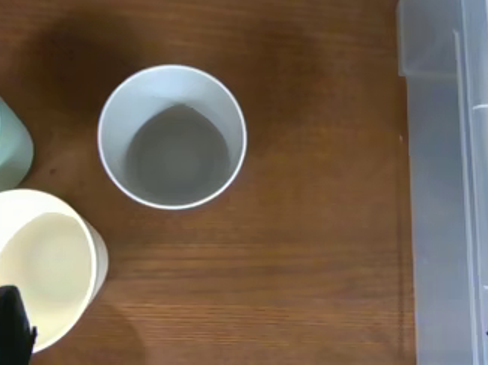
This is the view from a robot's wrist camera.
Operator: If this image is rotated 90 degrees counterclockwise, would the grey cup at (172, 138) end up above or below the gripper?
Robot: below
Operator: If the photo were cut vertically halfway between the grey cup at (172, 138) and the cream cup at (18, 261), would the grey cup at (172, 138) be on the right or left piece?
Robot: right
